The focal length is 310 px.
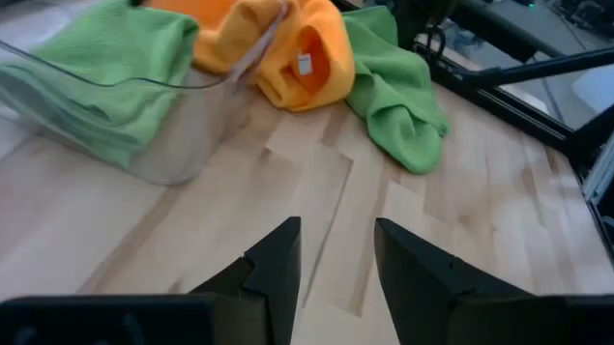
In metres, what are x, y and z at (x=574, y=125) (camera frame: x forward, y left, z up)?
(0.531, -0.462, 0.082)

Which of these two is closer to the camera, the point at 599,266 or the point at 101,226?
the point at 101,226

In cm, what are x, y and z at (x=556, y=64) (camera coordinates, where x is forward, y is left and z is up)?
(45.9, -37.1, 16.1)

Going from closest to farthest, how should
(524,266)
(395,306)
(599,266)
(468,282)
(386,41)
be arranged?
(468,282)
(395,306)
(524,266)
(599,266)
(386,41)

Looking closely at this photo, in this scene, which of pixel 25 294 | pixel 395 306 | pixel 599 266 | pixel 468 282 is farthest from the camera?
pixel 599 266

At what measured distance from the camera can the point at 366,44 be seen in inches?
18.08

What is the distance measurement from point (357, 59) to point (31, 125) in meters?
0.35

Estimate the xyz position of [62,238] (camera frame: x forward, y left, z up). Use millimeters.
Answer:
(192, 151, -41)

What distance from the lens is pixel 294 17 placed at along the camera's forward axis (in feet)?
0.99

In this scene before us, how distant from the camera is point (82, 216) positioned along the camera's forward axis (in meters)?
0.20

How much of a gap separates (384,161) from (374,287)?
149 mm

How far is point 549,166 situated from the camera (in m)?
0.49

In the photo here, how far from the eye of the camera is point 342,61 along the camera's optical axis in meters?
0.32

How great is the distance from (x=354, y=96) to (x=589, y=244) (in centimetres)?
36.1

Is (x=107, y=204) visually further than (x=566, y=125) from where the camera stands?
No

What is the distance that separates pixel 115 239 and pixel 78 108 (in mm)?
94

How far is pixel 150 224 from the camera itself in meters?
0.22

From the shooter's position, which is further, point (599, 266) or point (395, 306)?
point (599, 266)

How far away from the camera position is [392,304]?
3.47 inches

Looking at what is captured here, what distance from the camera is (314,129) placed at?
0.34m

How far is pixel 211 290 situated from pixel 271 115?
283 millimetres

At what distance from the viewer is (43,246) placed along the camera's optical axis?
0.19m

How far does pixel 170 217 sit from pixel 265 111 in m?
0.15
